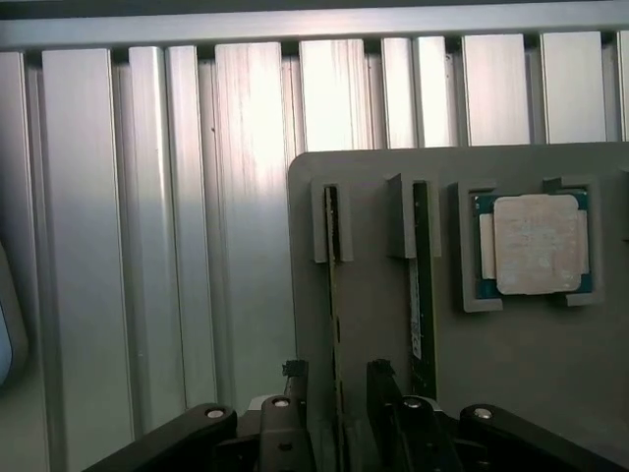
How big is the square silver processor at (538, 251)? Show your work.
Physical size ≈ 4.3 cm
Edges: (536, 194), (540, 293)
Size in the image = √((540 − 536)² + (293 − 194)²) = 99 px
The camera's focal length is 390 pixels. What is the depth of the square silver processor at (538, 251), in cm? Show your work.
Distance from the camera = focal length × physical size ÷ size in the image = 390 × 4.3 ÷ 99 = 16.9 cm
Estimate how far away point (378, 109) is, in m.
0.19
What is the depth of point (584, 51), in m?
0.19
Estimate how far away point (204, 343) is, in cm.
18.2
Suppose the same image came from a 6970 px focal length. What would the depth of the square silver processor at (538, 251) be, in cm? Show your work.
Distance from the camera = focal length × physical size ÷ size in the image = 6970 × 4.3 ÷ 99 = 302.7 cm
